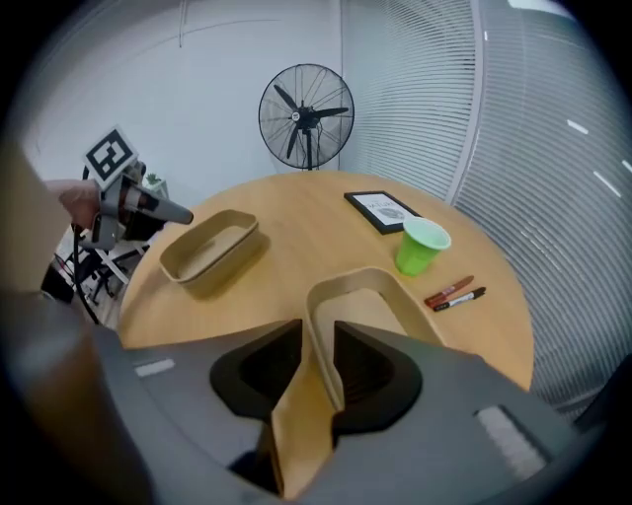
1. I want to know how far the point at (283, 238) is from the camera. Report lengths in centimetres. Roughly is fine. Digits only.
29
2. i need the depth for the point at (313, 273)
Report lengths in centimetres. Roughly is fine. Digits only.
23
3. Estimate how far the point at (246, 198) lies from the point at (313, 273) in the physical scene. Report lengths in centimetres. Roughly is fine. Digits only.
37
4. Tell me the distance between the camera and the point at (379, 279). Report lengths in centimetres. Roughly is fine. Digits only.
18
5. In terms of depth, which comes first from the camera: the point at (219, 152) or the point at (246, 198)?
point at (246, 198)
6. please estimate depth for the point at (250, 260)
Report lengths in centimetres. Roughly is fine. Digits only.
24
